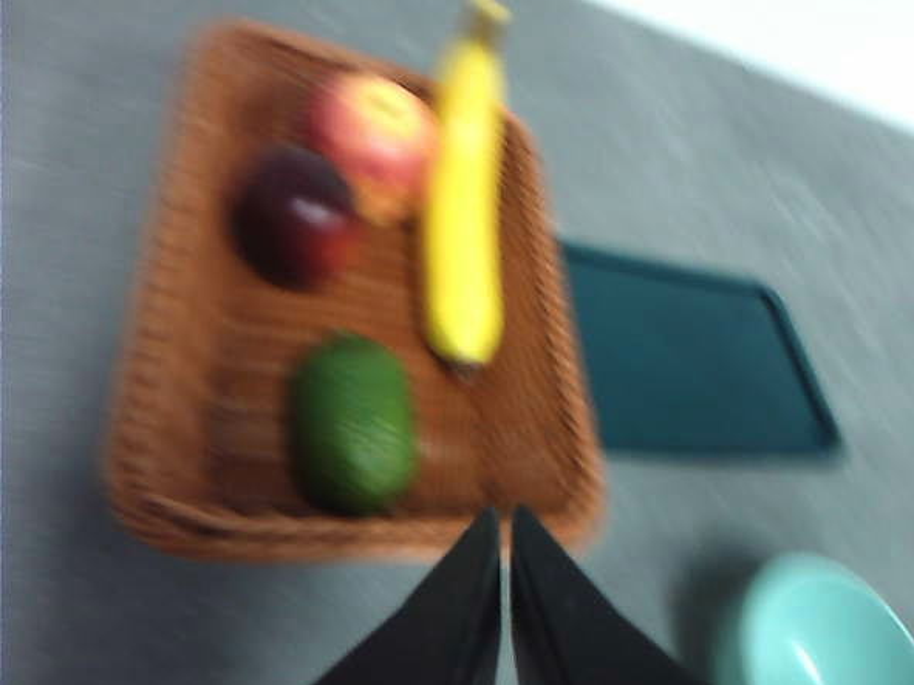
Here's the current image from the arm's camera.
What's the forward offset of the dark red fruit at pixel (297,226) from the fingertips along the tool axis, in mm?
About 219 millimeters along the axis.
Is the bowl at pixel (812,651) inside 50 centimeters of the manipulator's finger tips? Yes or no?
Yes
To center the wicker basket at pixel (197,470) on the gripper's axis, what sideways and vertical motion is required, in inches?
It's 5.1 inches left and 2.9 inches down.
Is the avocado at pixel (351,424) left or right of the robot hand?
I'm going with left.
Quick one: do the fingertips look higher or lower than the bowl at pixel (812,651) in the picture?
In the picture, the fingertips appear higher than the bowl at pixel (812,651).
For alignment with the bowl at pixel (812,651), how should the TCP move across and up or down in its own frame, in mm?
You'd move 166 millimeters right and 214 millimeters down.
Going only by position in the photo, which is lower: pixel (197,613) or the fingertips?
Pixel (197,613) is lower in the photo.
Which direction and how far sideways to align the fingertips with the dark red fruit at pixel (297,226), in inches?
3.8 inches left or so.
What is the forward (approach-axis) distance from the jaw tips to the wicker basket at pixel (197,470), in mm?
153 millimeters from the fingertips.
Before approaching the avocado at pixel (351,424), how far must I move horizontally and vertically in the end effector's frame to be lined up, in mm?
You'd move 63 millimeters left and 51 millimeters down.
